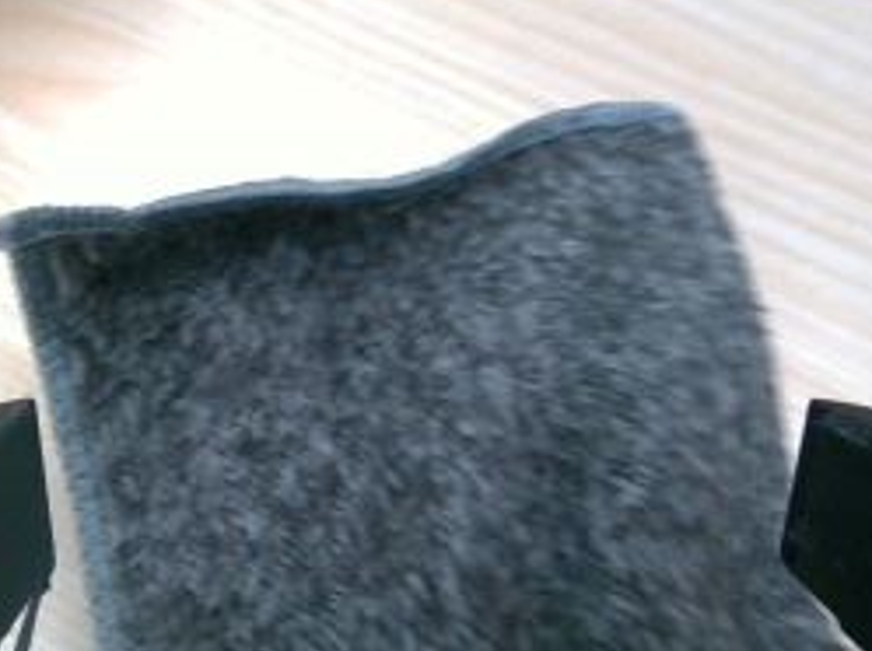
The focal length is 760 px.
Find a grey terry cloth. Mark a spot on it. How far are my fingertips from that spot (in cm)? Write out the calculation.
Where the fingertips would meet: pixel (408, 429), depth ≈ 11.2 cm
Grey terry cloth: pixel (407, 386), depth ≈ 13.4 cm
Ahead = object depth - fingertip depth = 13.4 - 11.2 = 2.2 cm
Right of the fingertips ≈ 0.2 cm
Down from the fingertips ≈ -0.6 cm
Total distance = √(ahead² + right² + down²) = √(2.2² + 0.2² + (-0.6)²) = 2.3 cm
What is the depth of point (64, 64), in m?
0.189
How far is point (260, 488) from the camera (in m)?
0.126
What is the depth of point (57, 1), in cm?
19.8
